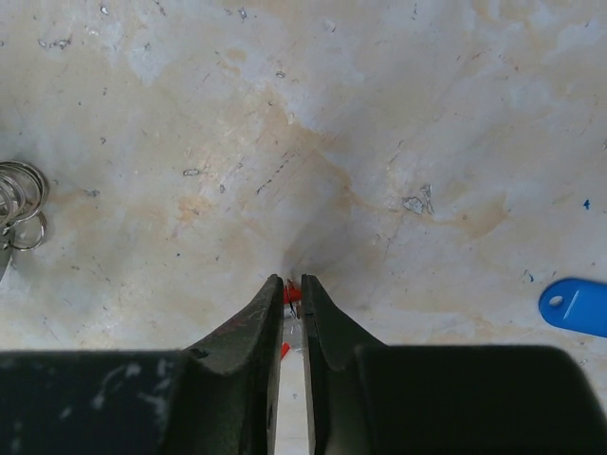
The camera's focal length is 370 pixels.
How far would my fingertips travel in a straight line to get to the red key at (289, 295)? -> about 0.011 metres
